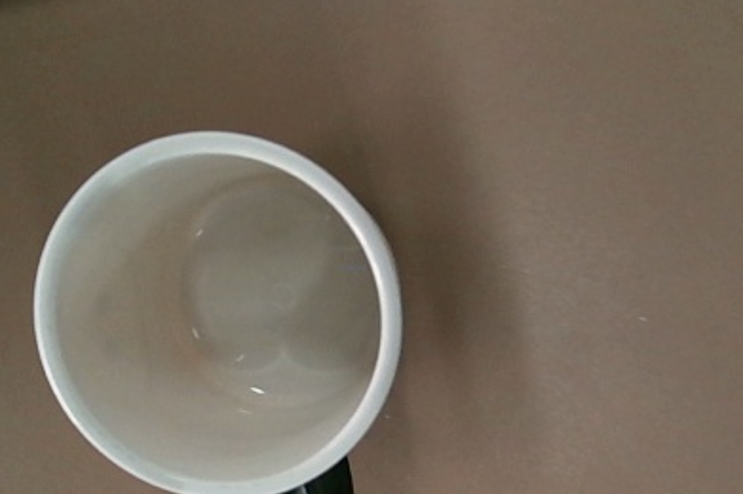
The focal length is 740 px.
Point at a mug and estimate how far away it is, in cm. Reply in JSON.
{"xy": [217, 314], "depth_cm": 27.4}
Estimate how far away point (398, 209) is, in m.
0.27
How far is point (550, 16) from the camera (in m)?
0.26
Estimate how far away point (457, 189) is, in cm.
26.6
